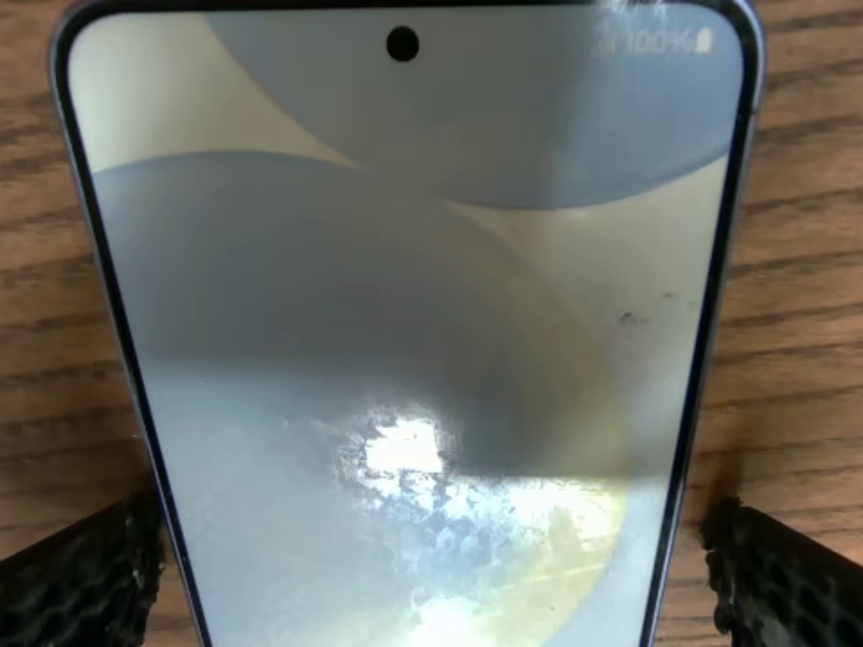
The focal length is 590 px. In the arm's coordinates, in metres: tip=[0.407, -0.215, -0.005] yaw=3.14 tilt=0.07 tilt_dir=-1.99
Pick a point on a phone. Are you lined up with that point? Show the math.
Phone: at (409, 189)
Going straight down, the gripper lands at: (434, 531)
Offset right in the image ~ -0.003 m
Offset up in the image ~ 0.056 m
Image right, in the arm's axes = (cos(yaw), sin(yaw)) = (cos(3.14), sin(3.14)) = (-1.000, 0.002)
Image up, in the arm's axes = (-sin(yaw), cos(yaw)) = (-0.002, -1.000)
Move = offset right * image right + offset up * image up = -0.003 * (-1.000, 0.002) + 0.056 * (-0.002, -1.000) = (0.003, -0.056) m
Goal = tip + move = (0.407, -0.215) + (0.003, -0.056) = (0.410, -0.271) m
Length of the move = sqrt(0.003**2 + (-0.056)**2) = 0.056 m
Lined up (within 0.02 m)? 0.056 >= 0.02, so no
